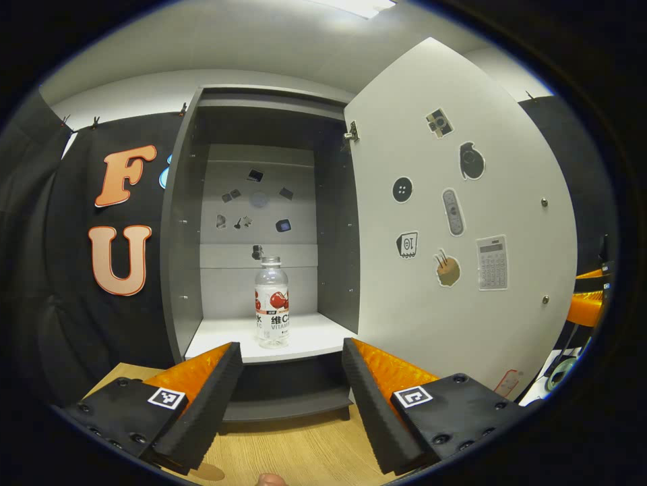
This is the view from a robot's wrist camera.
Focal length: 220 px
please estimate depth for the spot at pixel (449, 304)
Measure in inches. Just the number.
9.1
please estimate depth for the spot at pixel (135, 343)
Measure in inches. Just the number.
20.2
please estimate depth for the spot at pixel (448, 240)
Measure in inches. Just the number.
9.5
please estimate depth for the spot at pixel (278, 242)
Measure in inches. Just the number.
25.3
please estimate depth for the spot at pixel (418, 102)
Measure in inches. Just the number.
9.6
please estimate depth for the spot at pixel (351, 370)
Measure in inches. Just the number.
4.5
